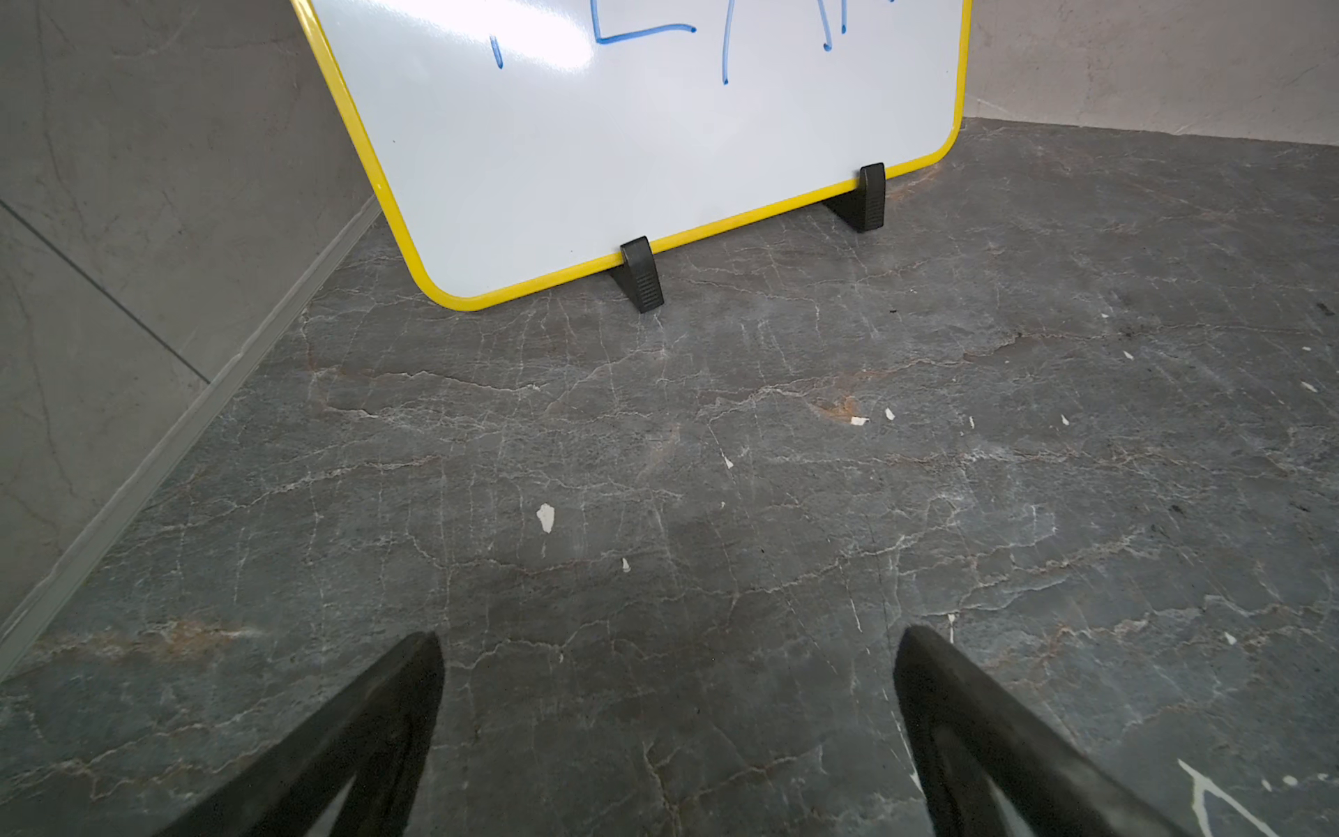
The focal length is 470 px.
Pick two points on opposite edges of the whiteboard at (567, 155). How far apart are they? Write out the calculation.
Real span ≈ 28.9 cm
Opposite edges: (358, 155), (945, 155)
Span in pixels = 945 − 358 = 587 px
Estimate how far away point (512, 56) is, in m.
0.18
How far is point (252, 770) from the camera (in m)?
0.06
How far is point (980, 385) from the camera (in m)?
0.20
